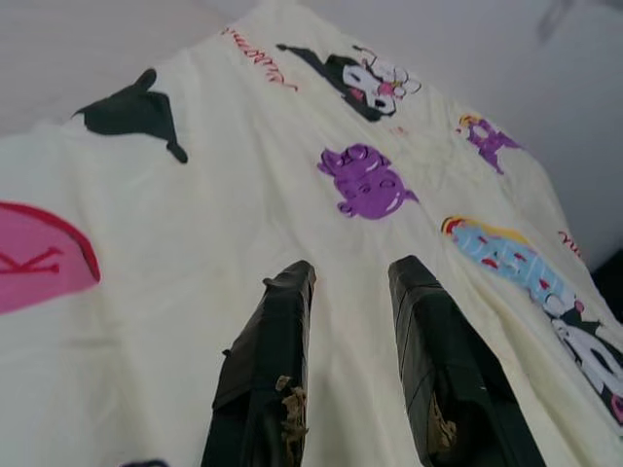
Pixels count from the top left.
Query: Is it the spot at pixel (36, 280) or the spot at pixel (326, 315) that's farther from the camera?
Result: the spot at pixel (326, 315)
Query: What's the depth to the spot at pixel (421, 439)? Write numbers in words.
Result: eight centimetres
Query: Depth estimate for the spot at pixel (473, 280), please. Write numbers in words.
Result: thirty-four centimetres
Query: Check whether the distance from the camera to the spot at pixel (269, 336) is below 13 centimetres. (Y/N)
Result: Y
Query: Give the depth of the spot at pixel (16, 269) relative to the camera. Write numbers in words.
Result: eighteen centimetres
